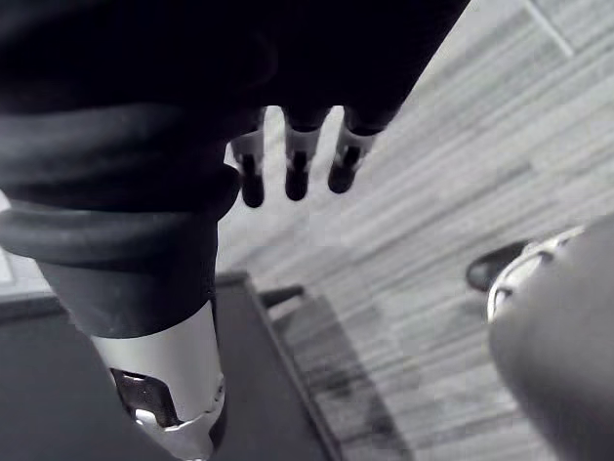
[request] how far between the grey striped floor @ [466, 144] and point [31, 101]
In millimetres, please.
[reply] 578
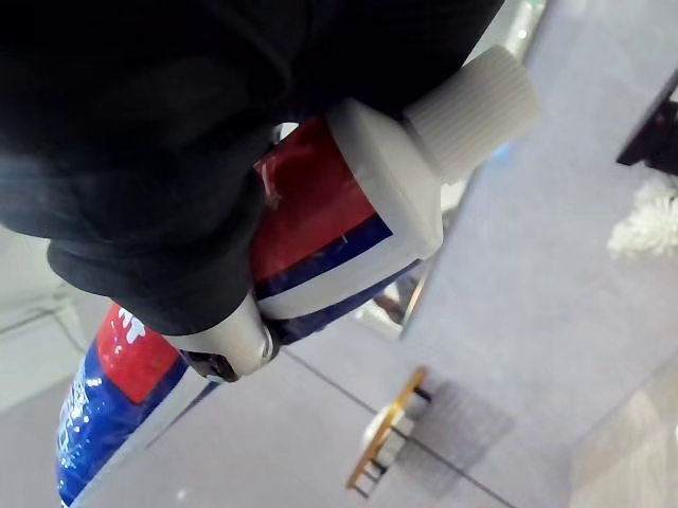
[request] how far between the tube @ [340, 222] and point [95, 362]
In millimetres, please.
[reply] 115
